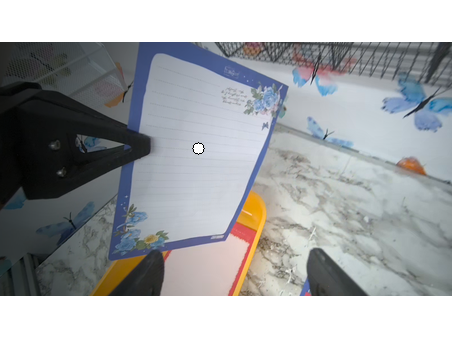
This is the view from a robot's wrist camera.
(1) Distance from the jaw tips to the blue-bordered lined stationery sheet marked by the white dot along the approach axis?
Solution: 9.5 cm
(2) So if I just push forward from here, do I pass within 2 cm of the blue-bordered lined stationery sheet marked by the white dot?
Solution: no
